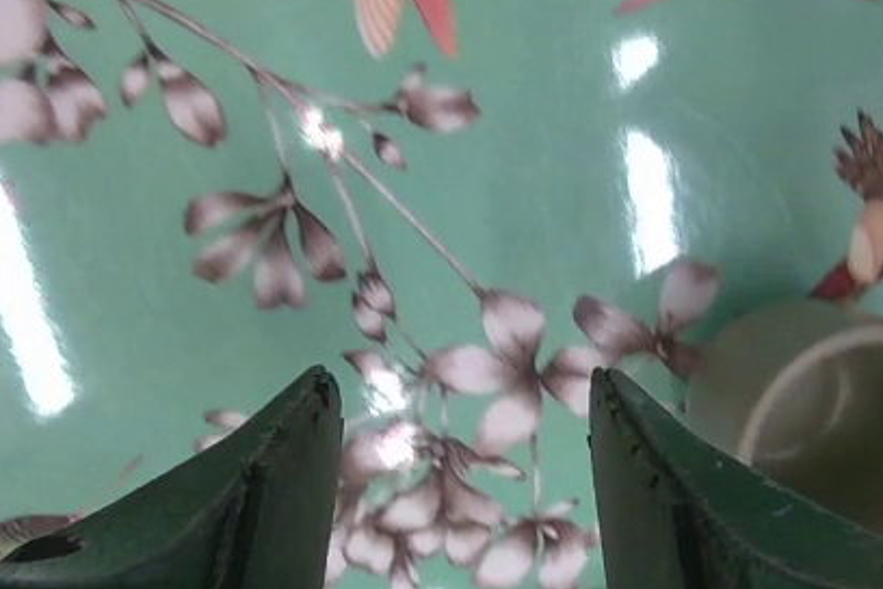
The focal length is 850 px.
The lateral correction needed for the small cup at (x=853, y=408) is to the right.
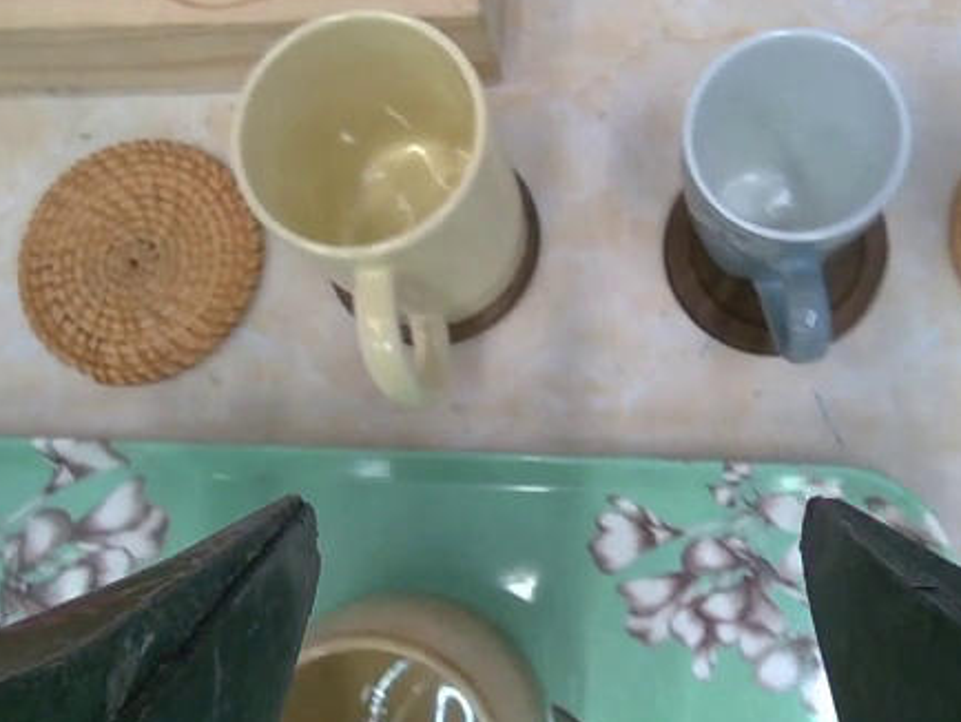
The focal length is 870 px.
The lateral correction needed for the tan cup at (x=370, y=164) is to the left.
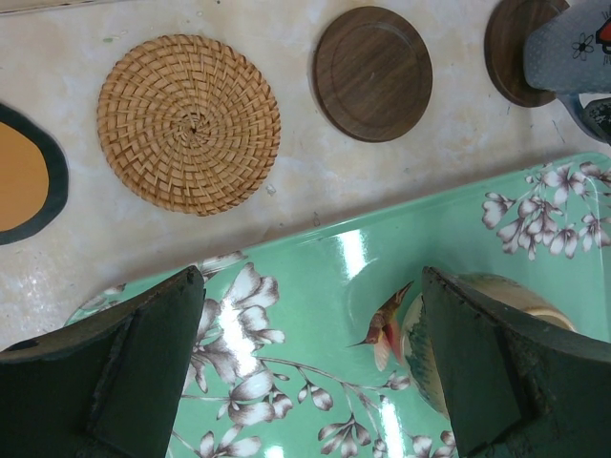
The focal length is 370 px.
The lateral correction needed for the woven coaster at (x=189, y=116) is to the left.
